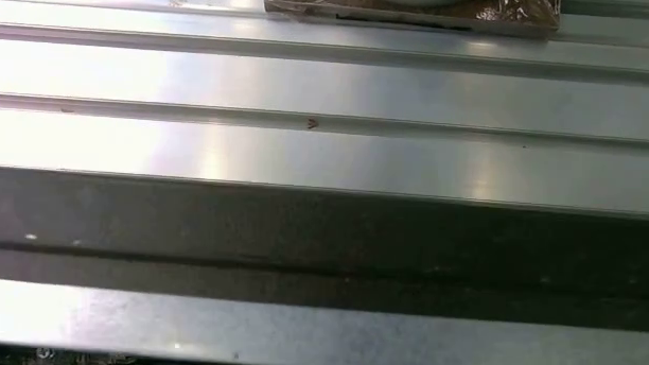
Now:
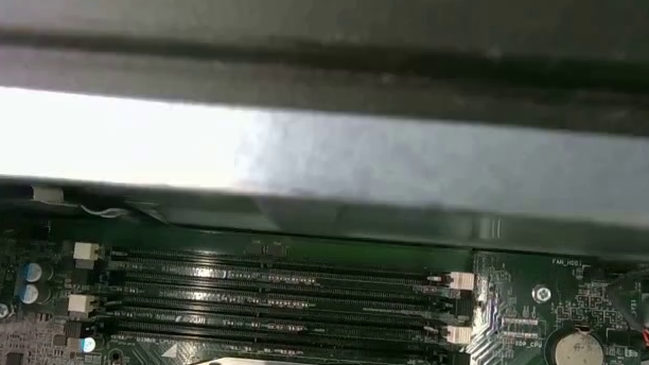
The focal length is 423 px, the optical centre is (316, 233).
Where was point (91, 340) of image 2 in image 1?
out of view
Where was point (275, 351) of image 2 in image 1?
out of view
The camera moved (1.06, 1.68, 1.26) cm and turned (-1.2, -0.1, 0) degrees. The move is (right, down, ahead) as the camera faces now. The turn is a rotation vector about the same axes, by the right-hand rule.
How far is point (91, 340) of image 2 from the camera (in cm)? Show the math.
In image 1: out of view, so can't triangulate
Depth by eye ≈ 16.9 cm
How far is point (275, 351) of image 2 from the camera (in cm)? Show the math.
In image 1: out of view, so can't triangulate
Depth by eye ≈ 17.5 cm
